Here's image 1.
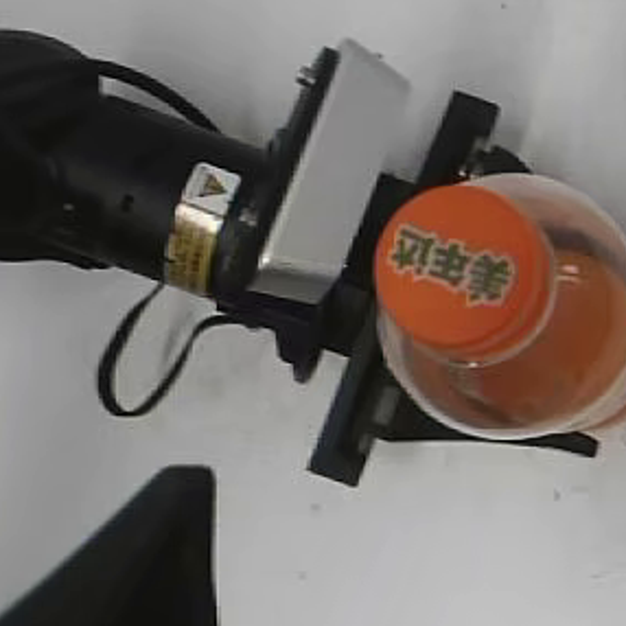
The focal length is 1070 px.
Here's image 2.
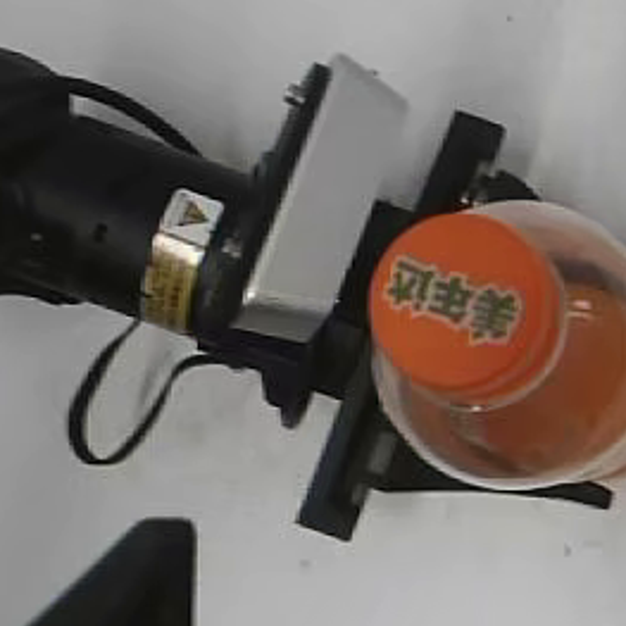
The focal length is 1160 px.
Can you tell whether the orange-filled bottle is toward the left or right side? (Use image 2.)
right

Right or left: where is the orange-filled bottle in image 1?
right

